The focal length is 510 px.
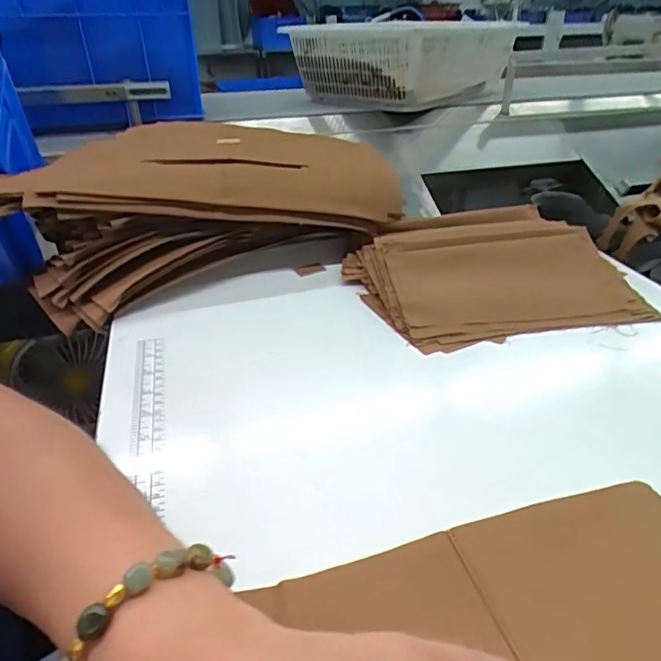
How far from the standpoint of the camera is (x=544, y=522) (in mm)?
283

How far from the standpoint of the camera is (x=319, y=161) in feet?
1.924

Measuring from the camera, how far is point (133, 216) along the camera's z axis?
0.502 m

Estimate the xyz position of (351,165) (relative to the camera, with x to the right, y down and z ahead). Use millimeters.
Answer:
(23, -185, 572)

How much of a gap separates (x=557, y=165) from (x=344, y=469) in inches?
30.09

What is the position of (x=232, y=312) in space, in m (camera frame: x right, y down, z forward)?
(-0.094, -0.017, 0.489)

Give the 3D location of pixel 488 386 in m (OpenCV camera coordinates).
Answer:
(0.142, 0.050, 0.458)

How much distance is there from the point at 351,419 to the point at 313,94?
82.0 centimetres

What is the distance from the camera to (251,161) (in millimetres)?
557

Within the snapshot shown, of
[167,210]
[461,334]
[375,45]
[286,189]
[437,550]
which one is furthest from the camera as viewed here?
[375,45]

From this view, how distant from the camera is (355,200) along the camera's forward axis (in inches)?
22.39

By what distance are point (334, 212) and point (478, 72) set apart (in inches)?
27.36

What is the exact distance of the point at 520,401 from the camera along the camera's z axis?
46.6 centimetres

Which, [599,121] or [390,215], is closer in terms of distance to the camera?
[390,215]

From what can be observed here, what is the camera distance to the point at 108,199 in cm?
49.1

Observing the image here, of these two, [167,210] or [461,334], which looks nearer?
[461,334]

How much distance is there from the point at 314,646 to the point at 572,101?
1184 millimetres

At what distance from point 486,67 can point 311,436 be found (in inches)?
36.54

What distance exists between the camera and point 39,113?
83.2 centimetres

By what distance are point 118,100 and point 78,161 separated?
0.117 m

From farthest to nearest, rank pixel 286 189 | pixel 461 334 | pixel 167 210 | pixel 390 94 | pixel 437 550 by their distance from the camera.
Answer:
pixel 390 94, pixel 286 189, pixel 167 210, pixel 461 334, pixel 437 550

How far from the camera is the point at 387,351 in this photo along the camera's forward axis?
0.449m

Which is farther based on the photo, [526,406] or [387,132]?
[387,132]
